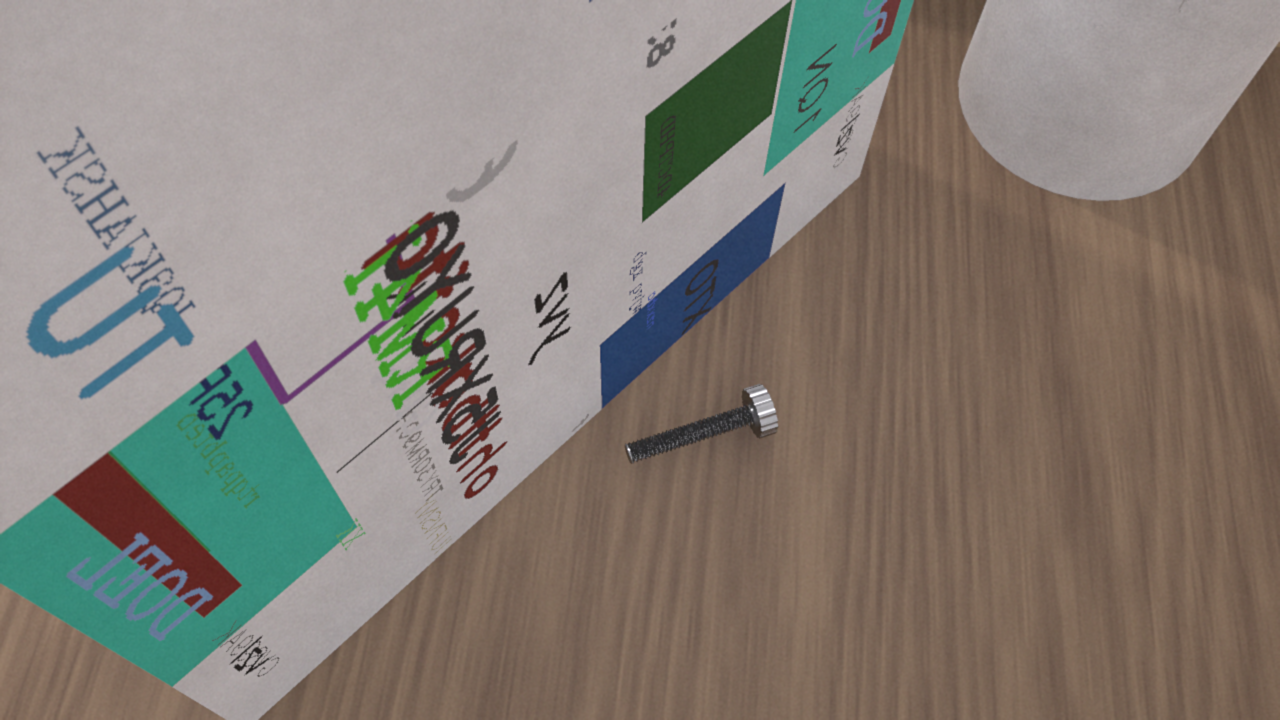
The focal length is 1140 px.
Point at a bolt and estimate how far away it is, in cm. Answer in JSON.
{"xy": [712, 426], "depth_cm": 25.9}
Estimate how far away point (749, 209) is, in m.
0.254
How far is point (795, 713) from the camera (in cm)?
23.7
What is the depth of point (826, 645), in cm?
24.4
